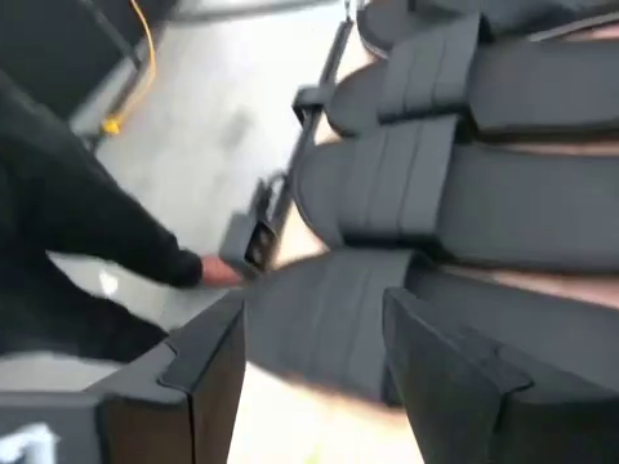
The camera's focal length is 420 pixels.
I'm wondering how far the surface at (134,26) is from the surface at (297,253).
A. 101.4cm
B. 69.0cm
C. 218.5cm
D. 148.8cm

C

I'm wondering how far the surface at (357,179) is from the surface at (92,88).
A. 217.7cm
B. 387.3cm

A

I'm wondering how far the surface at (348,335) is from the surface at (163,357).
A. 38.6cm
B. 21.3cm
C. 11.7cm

B

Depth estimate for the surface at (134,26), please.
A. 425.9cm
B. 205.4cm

B

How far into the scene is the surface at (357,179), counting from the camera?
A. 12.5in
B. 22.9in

A

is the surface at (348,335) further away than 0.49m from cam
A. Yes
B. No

B

